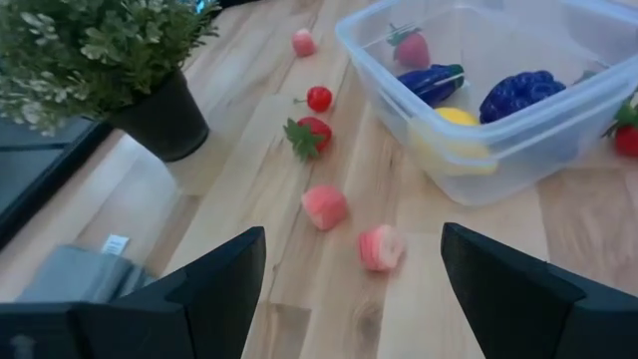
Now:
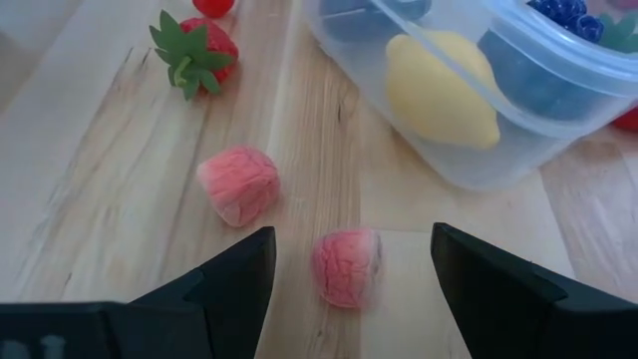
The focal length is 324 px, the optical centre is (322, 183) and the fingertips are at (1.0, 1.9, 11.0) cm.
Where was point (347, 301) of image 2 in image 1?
[373, 266]
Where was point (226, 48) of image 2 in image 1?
[323, 131]
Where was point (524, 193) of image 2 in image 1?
[521, 208]
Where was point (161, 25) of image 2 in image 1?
[288, 124]
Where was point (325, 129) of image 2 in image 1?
[380, 173]
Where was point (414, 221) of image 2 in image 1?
[433, 227]
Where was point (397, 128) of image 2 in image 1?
[425, 169]
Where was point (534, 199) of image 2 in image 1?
[528, 212]
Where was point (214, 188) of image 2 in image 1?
[309, 208]
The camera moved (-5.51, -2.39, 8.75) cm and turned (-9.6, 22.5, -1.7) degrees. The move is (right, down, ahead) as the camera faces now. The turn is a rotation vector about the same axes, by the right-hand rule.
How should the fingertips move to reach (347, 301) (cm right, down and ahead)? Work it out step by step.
Match in image 1: (373, 266)
Lens distortion: small
Without the rotation = (373, 266) rotated by (9.6, -22.5, 1.7) degrees = (242, 210)
Parallax in x = 242 − 347 = -105 px
Pixels from centre = 242 − 322 = -80 px
Depth = (focal length × move right − pixels from centre × move ahead) ÷ parallax = (324 × (-5.51) − (-80) × 8.75) ÷ (-105) = (-1785.24 − (-700)) ÷ (-105) = -1085.24 ÷ (-105) = 10.3 cm
Right of the camera = (x − centre x) × depth ÷ focal length = (347 − 322) × 10.3 ÷ 324 = 0.8 cm
Down from the camera = (y − centre y) × depth ÷ focal length = (301 − 183) × 10.3 ÷ 324 = 3.8 cm
Offset = (right, down, depth) − fingertips = (0.8, 3.8, 10.3) − (1.0, 1.9, 11.0) = (-0.2, 1.9, -0.7) cm
Is that point where the fingertips would close? maybe
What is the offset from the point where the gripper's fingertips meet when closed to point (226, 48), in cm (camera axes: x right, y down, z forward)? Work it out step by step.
Match in image 1: (323, 131)
Lens distortion: small
Without the rotation = (323, 131) rotated by (9.6, -22.5, 1.7) degrees = (188, 64)
Parallax in x = 188 − 226 = -38 px
Pixels from centre = 188 − 322 = -134 px
Depth = (focal length × move right − pixels from centre × move ahead) ÷ parallax = (324 × (-5.51) − (-134) × 8.75) ÷ (-38) = (-1785.24 − (-1172.5)) ÷ (-38) = -612.74 ÷ (-38) = 16.1 cm
Right of the camera = (x − centre x) × depth ÷ focal length = (226 − 322) × 16.1 ÷ 324 = -4.8 cm
Down from the camera = (y − centre y) × depth ÷ focal length = (48 − 183) × 16.1 ÷ 324 = -6.7 cm
Offset = (right, down, depth) − fingertips = (-4.8, -6.7, 16.1) − (1.0, 1.9, 11.0) = (-5.8, -8.6, 5.1) cm
Is that point where the fingertips would close? no
